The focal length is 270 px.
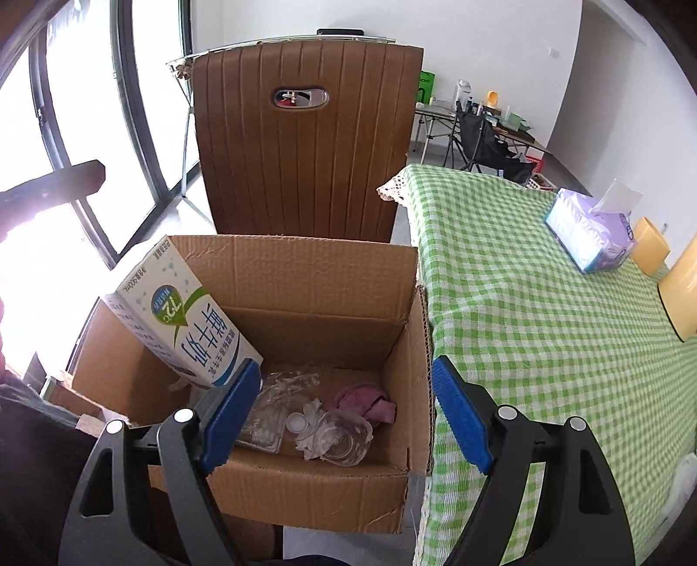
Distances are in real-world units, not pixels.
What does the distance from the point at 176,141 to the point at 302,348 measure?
196.4 centimetres

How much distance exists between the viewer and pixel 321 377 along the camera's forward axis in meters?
0.419

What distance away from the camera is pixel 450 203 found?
0.900 ft

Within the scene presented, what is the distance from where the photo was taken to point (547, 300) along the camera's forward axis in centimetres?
20.2

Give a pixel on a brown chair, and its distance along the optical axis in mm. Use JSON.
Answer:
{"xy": [305, 144], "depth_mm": 415}

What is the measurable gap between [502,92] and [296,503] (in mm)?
2647

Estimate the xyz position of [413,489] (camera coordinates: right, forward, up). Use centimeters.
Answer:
(5.8, 18.1, -17.5)

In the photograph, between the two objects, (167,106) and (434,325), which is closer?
(434,325)

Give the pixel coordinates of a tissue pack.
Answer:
[588,235]

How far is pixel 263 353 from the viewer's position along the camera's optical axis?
396mm

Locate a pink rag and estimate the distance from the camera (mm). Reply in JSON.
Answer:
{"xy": [362, 399], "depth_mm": 331}

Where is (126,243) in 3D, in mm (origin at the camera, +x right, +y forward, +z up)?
(-1333, 1214, 272)

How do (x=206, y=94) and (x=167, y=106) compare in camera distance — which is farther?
(x=167, y=106)

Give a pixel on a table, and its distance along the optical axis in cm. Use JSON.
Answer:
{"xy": [545, 331], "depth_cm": 18.1}

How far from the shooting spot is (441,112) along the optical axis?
4.815 feet

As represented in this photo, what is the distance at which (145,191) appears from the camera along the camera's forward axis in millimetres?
1312

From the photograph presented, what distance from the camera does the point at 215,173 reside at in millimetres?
434

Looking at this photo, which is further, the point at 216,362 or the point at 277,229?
the point at 277,229

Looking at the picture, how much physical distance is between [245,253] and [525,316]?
0.273 metres

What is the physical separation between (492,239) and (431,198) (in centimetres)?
8.0

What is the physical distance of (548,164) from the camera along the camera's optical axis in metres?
2.495

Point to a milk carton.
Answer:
[187, 322]

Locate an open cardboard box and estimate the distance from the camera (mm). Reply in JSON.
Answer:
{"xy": [305, 279], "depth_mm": 271}
